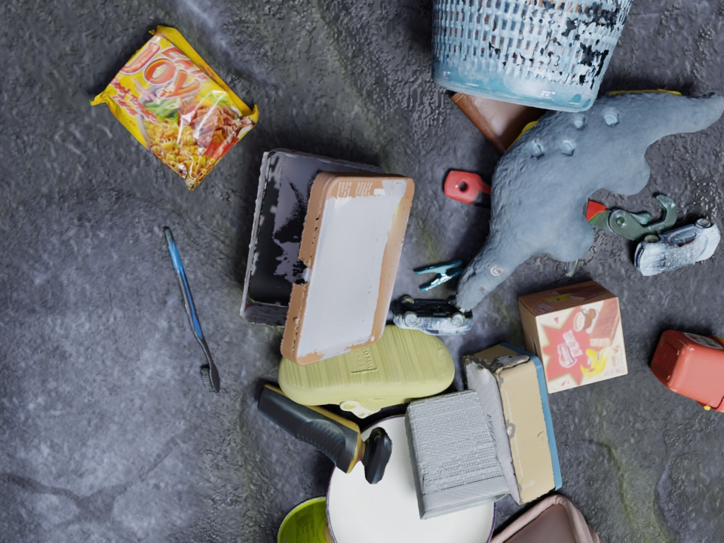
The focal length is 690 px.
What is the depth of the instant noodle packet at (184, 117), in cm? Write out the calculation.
Edge pixels: (125, 63), (228, 152)
Actual size parallel to the image plane ≈ 13.3 cm
Size in the image = √((228 − 125)² + (152 − 63)²) = 136 px
Depth = focal length × actual size / size in the image = 690 × 13.3 / 136 = 67.5 cm
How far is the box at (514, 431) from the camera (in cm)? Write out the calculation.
Edge pixels: (492, 346), (549, 491)
Actual size parallel to the image plane ≈ 17.7 cm
Size in the image = √((549 − 492)² + (491 − 346)²) = 156 px
Depth = focal length × actual size / size in the image = 690 × 17.7 / 156 = 78.3 cm
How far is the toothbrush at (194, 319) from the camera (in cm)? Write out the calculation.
Edge pixels: (162, 228), (216, 392)
Actual size parallel to the image plane ≈ 18.5 cm
Size in the image = √((216 − 162)² + (392 − 228)²) = 173 px
Depth = focal length × actual size / size in the image = 690 × 18.5 / 173 = 73.8 cm
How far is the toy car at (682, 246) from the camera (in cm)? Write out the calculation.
Edge pixels: (634, 264), (720, 232)
Actual size parallel to the image plane ≈ 10.5 cm
Size in the image = √((720 − 634)² + (264 − 232)²) = 92 px
Depth = focal length × actual size / size in the image = 690 × 10.5 / 92 = 78.8 cm
